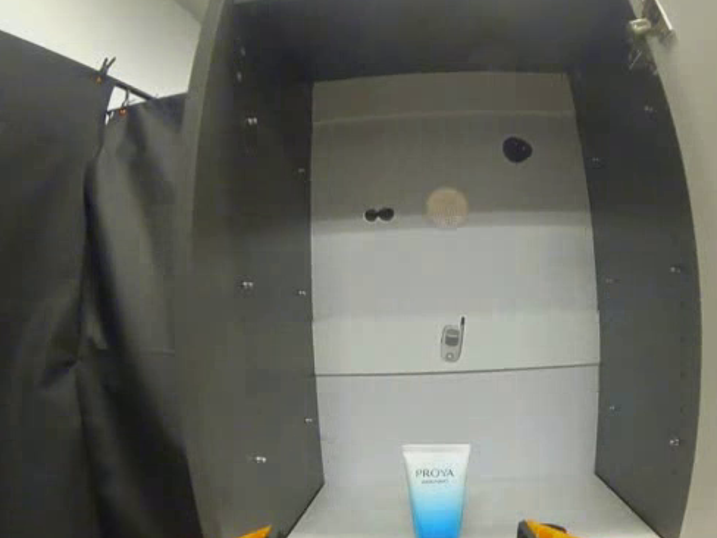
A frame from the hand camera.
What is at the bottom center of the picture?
It is a white and blue tube labeled PROYA.

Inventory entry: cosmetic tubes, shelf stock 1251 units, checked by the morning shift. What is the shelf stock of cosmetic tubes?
The shelf stock is 1251 units.

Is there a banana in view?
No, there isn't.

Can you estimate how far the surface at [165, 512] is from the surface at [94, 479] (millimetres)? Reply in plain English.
It comes to 182 mm.

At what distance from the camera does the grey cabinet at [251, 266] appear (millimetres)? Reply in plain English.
About 417 mm.

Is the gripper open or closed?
It's open.

